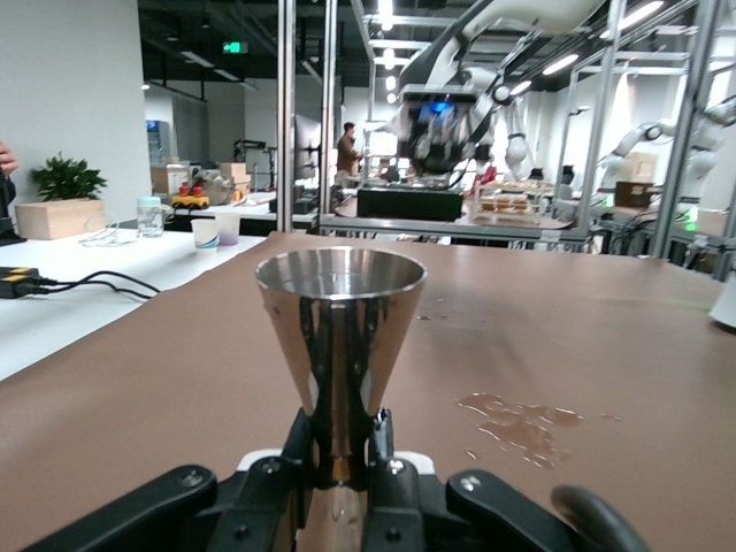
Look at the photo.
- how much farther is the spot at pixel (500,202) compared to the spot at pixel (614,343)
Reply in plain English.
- Around 1.555 metres, I think.
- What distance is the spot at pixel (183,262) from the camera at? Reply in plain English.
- It's about 1.020 metres away.
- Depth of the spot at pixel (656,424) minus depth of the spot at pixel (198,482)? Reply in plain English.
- Around 0.330 metres deeper.
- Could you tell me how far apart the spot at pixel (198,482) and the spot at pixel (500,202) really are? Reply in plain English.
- 2.250 metres
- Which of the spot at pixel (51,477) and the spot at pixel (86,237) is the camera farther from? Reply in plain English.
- The spot at pixel (86,237) is further away.
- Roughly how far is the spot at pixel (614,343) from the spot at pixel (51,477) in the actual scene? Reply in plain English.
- The distance is about 0.682 metres.
